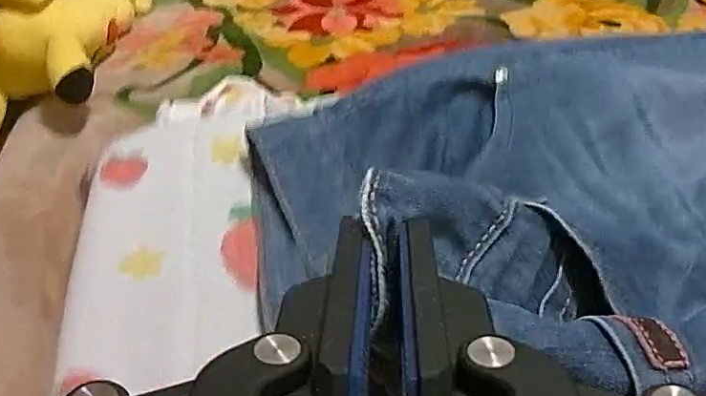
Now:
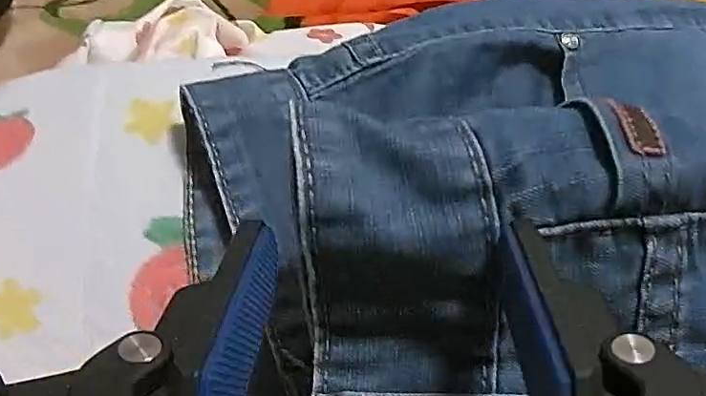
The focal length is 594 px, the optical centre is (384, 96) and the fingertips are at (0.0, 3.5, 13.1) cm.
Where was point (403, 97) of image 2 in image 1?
[384, 123]
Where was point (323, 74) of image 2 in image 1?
[335, 114]
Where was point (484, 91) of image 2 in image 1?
[442, 113]
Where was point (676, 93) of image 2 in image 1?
[586, 105]
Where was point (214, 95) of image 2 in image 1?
[267, 135]
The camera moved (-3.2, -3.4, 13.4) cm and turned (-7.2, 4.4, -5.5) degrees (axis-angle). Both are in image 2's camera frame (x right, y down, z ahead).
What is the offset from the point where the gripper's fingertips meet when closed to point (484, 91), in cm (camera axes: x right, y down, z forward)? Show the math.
In image 1: (442, 113)
Lens distortion: small
With the camera's turn undone = (442, 113) rotated by (7.2, -4.4, 5.5) degrees = (398, 42)
Disparity in x = 398 - 484 = -86 px
Pixels from centre = 398 - 384 = 14 px
Depth = (focal length × move right - pixels from centre × move ahead) / disparity = (594 × (-3.2) - 14 × 13.4) / (-86) = (-1900.8 - 187.6) / (-86) = -2088.4 / (-86) = 24.3 cm
Right of the camera = (x - centre x) × depth / focal length = (484 - 384) × 24.3 / 594 = 4.1 cm
Down from the camera = (y - centre y) × depth / focal length = (91 - 96) × 24.3 / 594 = -0.2 cm
From the fingertips = (right, down, depth) - fingertips = (4.1, -0.2, 24.3) - (0.0, 3.5, 13.1) = (4.1, -3.7, 11.2) cm
Between the fingers? no
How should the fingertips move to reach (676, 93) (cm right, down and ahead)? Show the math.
In image 1: (586, 105)
Lens distortion: too large to triangulate
Depth ≈ 24.0 cm
Right of the camera ≈ 13.0 cm
Down from the camera ≈ -0.1 cm
From the fingertips = (right, down, depth) - fingertips = (13.0, -0.1, 24.0) - (0.0, 3.5, 13.1) = (13.0, -3.6, 10.9) cm
Between the fingers? no
